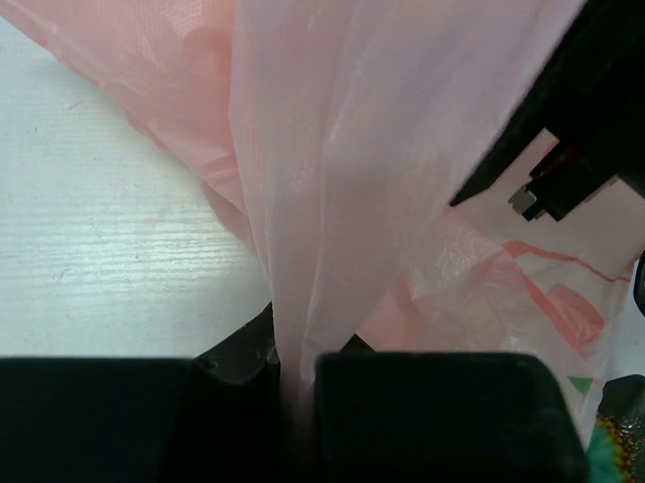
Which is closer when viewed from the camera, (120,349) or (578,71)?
(578,71)

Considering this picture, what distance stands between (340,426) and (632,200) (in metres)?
0.276

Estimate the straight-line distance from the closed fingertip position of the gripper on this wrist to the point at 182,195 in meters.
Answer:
0.095

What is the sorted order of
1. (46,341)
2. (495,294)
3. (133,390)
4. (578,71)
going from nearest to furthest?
(133,390) → (578,71) → (46,341) → (495,294)

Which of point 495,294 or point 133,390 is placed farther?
point 495,294

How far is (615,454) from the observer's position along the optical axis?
22.6cm

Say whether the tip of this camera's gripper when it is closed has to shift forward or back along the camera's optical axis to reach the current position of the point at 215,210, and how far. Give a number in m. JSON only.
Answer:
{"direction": "forward", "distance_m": 0.056}

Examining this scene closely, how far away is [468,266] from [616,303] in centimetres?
10.2

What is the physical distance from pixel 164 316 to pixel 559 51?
0.624ft

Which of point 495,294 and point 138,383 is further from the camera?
point 495,294

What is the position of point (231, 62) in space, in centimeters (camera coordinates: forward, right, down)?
(19.6, -4.4, -9.3)

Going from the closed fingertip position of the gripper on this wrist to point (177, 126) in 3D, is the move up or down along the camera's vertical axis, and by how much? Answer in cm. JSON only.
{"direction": "up", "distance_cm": 7.9}

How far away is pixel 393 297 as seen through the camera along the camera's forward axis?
21.4cm

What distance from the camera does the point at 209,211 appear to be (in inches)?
8.10

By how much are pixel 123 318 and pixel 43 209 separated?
6.5cm

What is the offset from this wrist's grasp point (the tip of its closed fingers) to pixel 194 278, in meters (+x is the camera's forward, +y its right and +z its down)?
(0.052, -0.058, -0.001)

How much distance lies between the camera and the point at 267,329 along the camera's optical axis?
0.318 ft

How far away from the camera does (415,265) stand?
0.217 m

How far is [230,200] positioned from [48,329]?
0.345ft

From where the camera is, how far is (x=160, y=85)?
194 mm

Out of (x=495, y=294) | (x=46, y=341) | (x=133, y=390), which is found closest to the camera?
(x=133, y=390)

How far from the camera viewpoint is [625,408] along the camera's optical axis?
224 millimetres

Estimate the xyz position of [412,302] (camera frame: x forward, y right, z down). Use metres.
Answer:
(0.216, 0.052, 0.030)

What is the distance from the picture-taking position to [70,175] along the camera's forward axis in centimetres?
19.1

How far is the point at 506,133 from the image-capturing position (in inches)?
4.89

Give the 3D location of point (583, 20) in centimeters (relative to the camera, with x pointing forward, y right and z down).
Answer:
(10.2, 6.9, -6.0)

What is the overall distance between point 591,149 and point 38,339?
23.0 cm
